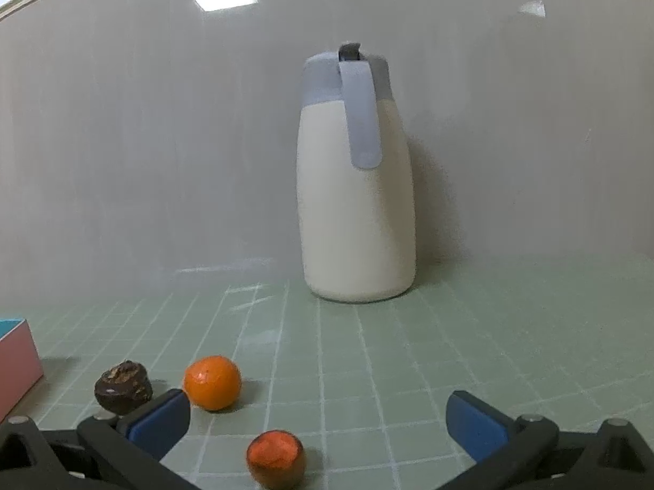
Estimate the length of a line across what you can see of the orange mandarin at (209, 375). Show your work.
Physical span ≈ 3.7 cm
Endpoints: (206, 356), (217, 411)
Span in pixels = √((217 - 206)² + (411 - 356)²) = 56 px
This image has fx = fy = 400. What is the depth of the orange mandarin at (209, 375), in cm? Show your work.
Depth = focal length · physical span / span in pixels = 400 · 3.7 / 56 = 26.4 cm
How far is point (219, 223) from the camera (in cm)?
51.7
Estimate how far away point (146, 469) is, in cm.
6.7
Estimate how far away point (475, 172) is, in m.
0.486
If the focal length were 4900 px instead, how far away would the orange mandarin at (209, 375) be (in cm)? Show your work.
Depth = focal length · physical span / span in pixels = 4900 · 3.7 / 56 = 323.8 cm
